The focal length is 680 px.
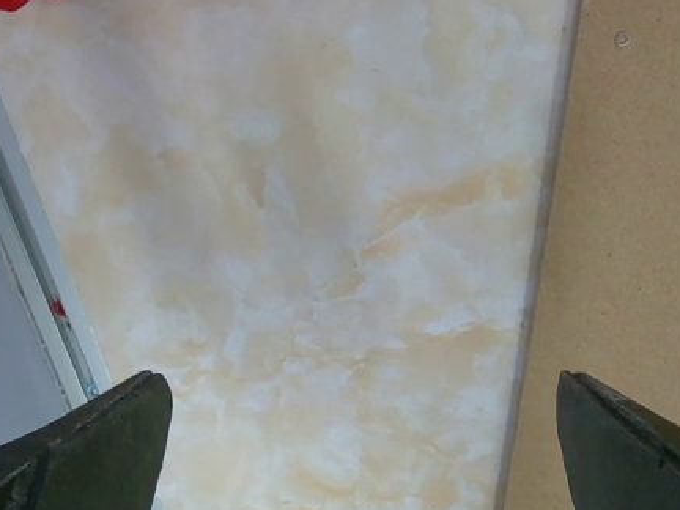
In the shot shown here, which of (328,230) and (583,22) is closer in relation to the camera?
(583,22)

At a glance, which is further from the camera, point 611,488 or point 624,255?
point 624,255

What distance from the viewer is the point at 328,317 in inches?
9.60

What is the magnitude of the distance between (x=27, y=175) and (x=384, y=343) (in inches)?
5.75

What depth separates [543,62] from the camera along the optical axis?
8.32 inches

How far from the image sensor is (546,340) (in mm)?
229

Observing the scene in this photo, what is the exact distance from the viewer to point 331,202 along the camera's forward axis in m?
0.234

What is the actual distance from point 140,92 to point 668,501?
0.207 metres

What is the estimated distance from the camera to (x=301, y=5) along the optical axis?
0.728 ft

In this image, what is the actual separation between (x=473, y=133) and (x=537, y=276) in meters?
0.052

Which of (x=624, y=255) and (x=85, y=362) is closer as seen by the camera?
(x=624, y=255)

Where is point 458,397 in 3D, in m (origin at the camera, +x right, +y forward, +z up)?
(0.043, 0.241, -0.051)

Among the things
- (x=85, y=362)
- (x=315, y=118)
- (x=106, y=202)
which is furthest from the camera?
(x=85, y=362)

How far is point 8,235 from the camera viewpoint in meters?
0.293

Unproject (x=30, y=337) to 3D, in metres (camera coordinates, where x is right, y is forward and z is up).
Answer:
(-0.136, 0.301, -0.037)

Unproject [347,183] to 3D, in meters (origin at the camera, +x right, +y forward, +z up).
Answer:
(0.003, 0.232, 0.024)

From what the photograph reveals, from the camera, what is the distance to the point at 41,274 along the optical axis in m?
0.294

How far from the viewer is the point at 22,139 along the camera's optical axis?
0.825ft

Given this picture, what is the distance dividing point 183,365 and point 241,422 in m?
0.031

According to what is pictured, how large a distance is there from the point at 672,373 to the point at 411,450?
0.096 metres

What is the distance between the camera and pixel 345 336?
244 mm

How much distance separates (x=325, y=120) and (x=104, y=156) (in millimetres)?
81

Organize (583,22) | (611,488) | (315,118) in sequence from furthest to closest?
(315,118)
(583,22)
(611,488)
